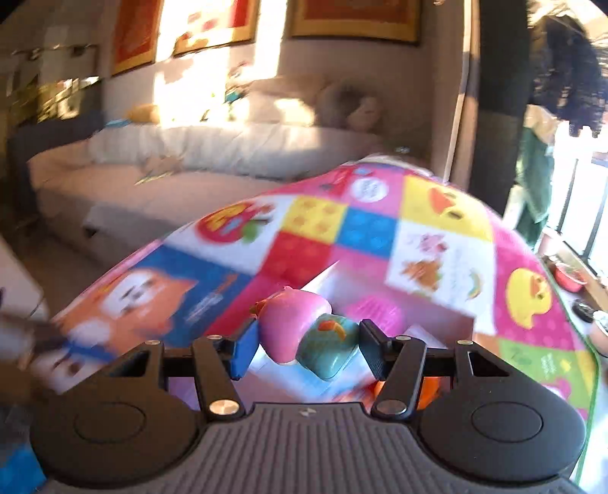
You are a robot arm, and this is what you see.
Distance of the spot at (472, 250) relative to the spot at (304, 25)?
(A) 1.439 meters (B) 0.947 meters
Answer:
A
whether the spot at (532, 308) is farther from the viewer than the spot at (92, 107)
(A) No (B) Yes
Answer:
A
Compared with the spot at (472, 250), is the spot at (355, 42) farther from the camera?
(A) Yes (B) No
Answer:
A
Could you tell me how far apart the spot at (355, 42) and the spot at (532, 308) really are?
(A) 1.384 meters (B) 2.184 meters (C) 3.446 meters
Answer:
A
